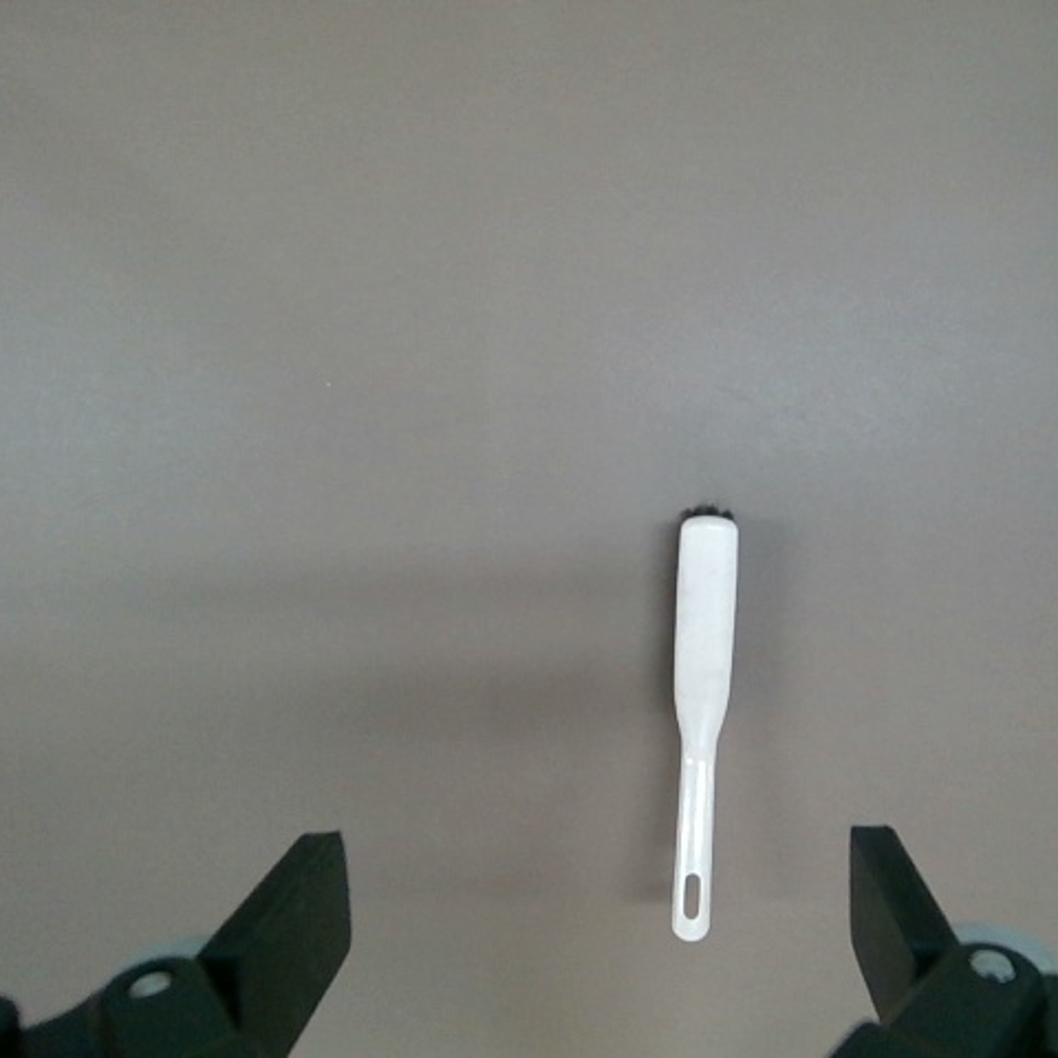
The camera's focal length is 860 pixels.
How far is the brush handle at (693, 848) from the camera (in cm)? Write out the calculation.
Real size ≈ 11.6 cm
Edges: (690, 940), (697, 757)
Size in pixels = √((697 − 690)² + (940 − 757)²) = 183 px
Distance from the camera = focal length × real size ÷ size in pixels = 860 × 11.6 ÷ 183 = 54.5 cm
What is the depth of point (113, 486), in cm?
61.0
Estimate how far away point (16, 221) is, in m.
0.59
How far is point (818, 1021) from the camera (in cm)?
63.8
